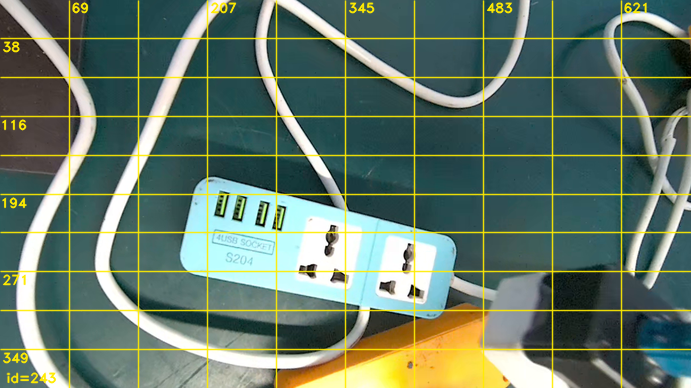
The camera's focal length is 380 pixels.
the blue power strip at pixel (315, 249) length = 15.0cm.
